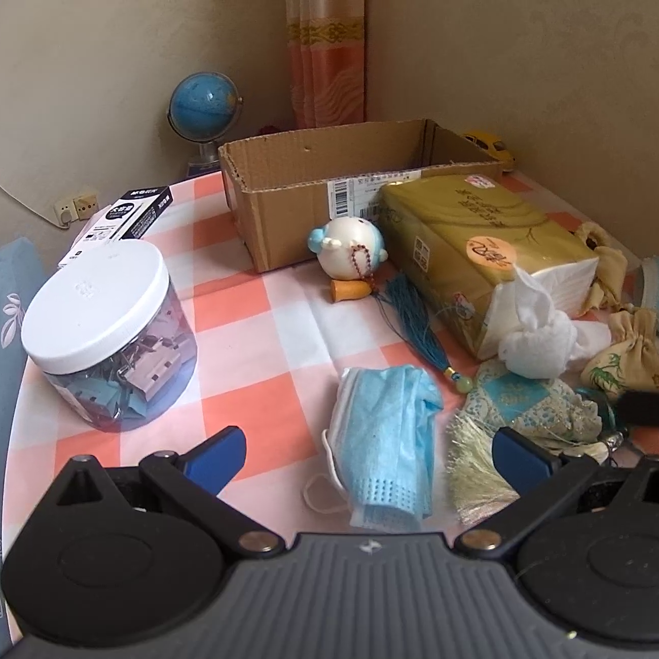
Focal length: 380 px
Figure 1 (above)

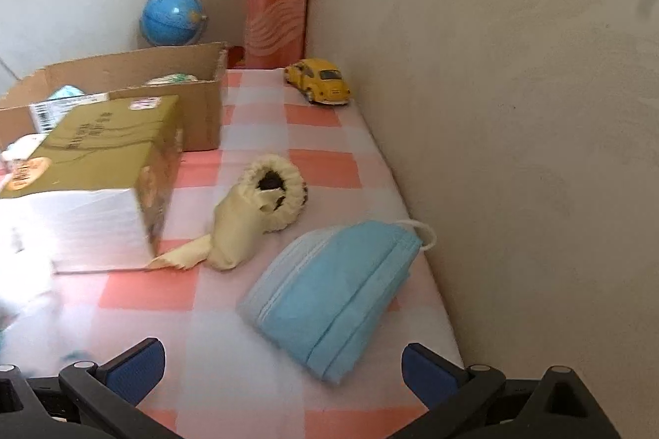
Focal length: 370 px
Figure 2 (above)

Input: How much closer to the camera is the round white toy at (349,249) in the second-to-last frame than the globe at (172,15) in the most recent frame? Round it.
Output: 64 cm.
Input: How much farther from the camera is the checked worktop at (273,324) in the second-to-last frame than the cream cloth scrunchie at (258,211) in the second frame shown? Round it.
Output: 5 cm.
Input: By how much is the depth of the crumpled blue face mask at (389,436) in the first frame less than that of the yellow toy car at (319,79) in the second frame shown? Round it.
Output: 23 cm.
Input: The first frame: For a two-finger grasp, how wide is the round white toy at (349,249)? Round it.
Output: Approx. 5 cm.
